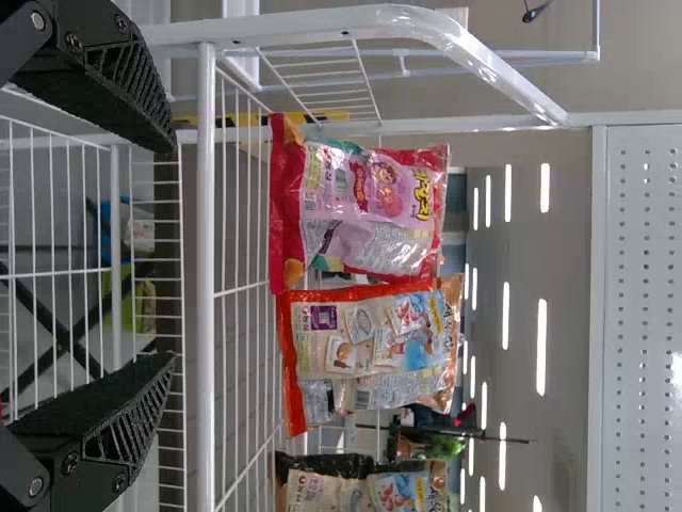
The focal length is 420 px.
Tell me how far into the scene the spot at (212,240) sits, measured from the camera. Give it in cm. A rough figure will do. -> The spot at (212,240) sits 30cm from the camera.
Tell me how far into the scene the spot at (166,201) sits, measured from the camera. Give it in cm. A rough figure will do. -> The spot at (166,201) sits 57cm from the camera.
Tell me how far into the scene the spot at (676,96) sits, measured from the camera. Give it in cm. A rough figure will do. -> The spot at (676,96) sits 135cm from the camera.
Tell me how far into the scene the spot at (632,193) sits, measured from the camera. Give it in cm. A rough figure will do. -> The spot at (632,193) sits 47cm from the camera.
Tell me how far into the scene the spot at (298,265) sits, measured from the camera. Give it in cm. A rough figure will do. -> The spot at (298,265) sits 41cm from the camera.
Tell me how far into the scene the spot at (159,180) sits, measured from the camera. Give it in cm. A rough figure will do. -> The spot at (159,180) sits 58cm from the camera.
